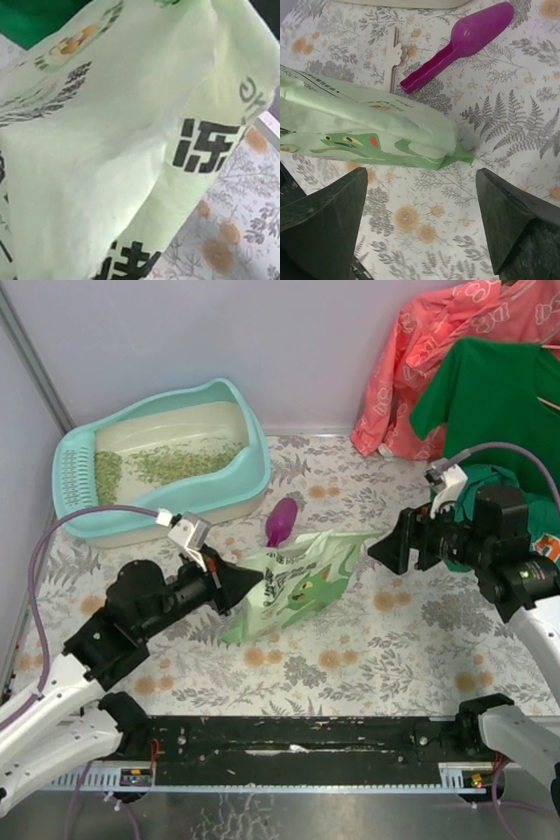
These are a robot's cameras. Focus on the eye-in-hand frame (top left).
what is distance between the bag at (49, 182) and point (240, 85)
(in inches) 2.1 inches
closest to cam between point (83, 235) and point (47, 91)? point (83, 235)
Tell me if point (180, 121) is farther away than the bag at (49, 182). (Y/N) Y
Could you check if point (166, 104) is closer to the camera than 2 inches? (Y/N) N
What's the z-distance of point (268, 244) from the camera in inches? 25.4 inches
Depth of point (145, 21) from the viewer in inches? 5.7 inches
How far is point (240, 85) from me, looking through this camera in inches? 5.4 inches
